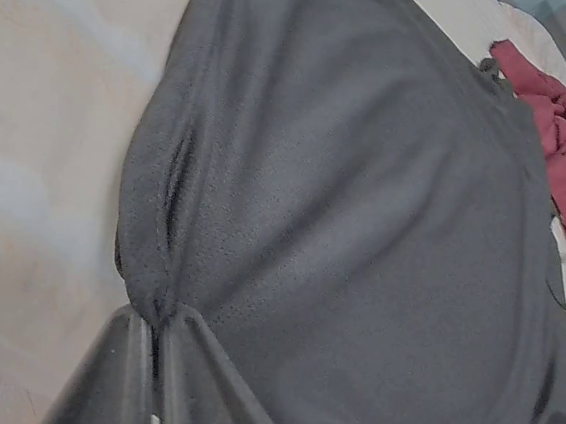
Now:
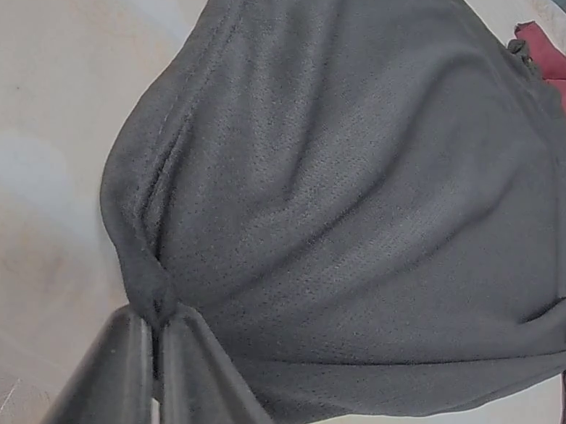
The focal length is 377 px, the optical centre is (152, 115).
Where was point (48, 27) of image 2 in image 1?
[29, 66]
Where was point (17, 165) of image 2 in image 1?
[2, 185]
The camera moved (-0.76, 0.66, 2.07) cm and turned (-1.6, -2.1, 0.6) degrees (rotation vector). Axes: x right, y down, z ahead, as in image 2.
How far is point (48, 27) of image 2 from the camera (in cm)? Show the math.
Same point in image 1: (29, 66)
Lens distortion: small
With the camera's turn undone = (29, 66) rotated by (1.6, 2.1, -0.6) degrees = (43, 57)
Shift in y = 57 − 27 = 30 px
Pixels from centre = 57 − 115 = -58 px
Depth = (focal length × move down − pixels from centre × move ahead) / shift = (377 × 0.66 − (-58) × 2.07) / 30 = (248.82 − (-120.06)) / 30 = 368.88 / 30 = 12.3 cm
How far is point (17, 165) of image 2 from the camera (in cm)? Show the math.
Same point in image 1: (2, 185)
Lens distortion: too large to triangulate
Depth ≈ 9.7 cm
